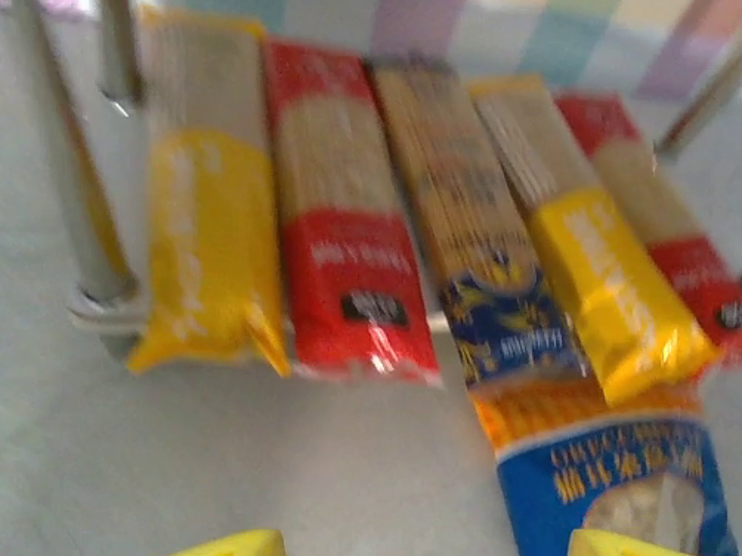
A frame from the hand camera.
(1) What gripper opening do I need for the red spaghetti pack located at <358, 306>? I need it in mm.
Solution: 75 mm.
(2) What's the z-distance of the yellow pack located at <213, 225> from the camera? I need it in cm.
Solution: 30.1 cm.
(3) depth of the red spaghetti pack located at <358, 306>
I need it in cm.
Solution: 30.8 cm.
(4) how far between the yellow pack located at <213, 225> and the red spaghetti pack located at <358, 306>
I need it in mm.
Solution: 86 mm.
